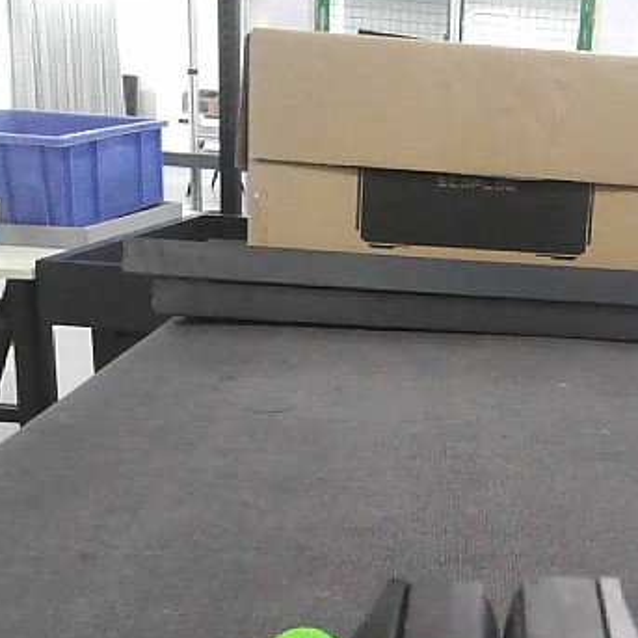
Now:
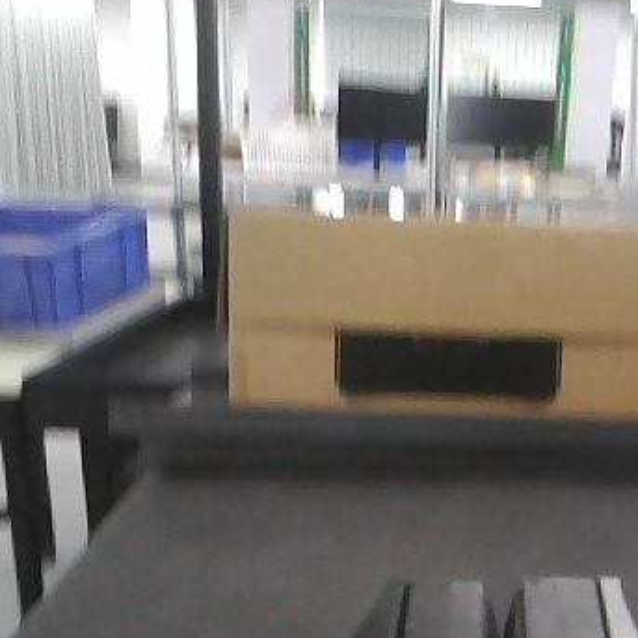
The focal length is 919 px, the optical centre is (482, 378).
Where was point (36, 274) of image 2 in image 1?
[52, 165]
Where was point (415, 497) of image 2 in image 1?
[438, 343]
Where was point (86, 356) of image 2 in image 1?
[100, 246]
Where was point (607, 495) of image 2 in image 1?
[636, 350]
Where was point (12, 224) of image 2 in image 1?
[28, 130]
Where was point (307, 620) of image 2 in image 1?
[327, 420]
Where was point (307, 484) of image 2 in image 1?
[326, 330]
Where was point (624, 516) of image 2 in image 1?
out of view
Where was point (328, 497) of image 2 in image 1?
[347, 340]
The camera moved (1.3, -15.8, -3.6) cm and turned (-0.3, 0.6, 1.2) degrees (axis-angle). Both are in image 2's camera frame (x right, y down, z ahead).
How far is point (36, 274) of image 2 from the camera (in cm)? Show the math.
Match in image 1: (52, 165)
Lens distortion: small
Corrected for the turn = (52, 165) rotated by (0.3, -0.6, -1.2) degrees = (35, 168)
Shift in y = 168 - 274 = -106 px
Pixels from centre = 168 - 378 = -210 px
Depth = (focal length × move down - pixels from centre × move ahead) / shift = (919 × (-15.8) - (-210) × (-3.6)) / (-106) = (-14520.2 - 756) / (-106) = -15276.2 / (-106) = 144.1 cm
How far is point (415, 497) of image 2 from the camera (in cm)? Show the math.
Match in image 1: (438, 343)
Lens distortion: small
Corrected for the turn = (438, 343) rotated by (0.3, -0.6, -1.2) degrees = (428, 339)
Shift in y = 339 - 497 = -158 px
Pixels from centre = 339 - 378 = -39 px
Depth = (focal length × move down - pixels from centre × move ahead) / shift = (919 × (-15.8) - (-39) × (-3.6)) / (-158) = (-14520.2 - 140.4) / (-158) = -14660.6 / (-158) = 92.8 cm
